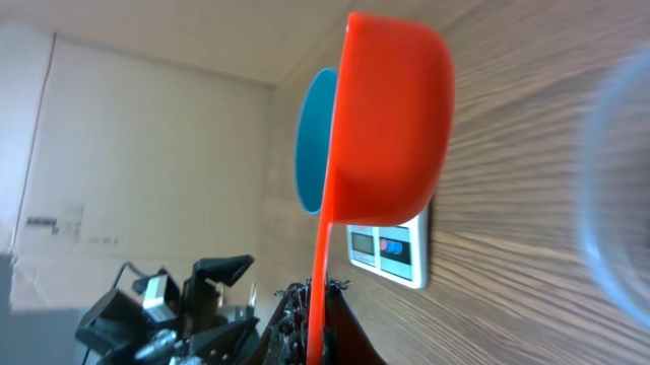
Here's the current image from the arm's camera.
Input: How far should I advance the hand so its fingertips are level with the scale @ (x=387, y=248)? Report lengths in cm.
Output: That'd be 23.7 cm.
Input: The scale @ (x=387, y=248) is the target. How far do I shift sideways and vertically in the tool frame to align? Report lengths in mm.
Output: Go 72 mm to the right and 154 mm down.
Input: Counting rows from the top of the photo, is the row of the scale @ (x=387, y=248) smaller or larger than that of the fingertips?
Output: The row number is smaller for the scale @ (x=387, y=248).
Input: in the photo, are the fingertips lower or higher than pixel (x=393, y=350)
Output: The fingertips are higher in the photo.
